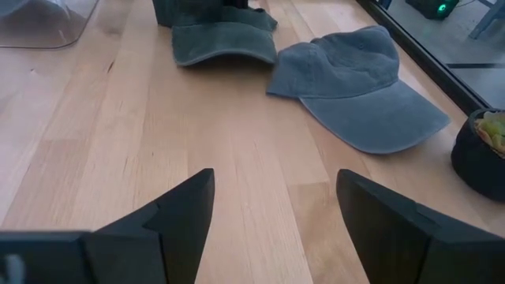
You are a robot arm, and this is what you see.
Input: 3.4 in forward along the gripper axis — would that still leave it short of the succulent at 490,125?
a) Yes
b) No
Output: a
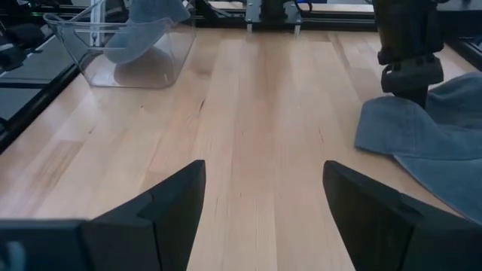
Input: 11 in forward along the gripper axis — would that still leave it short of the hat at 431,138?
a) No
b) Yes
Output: a
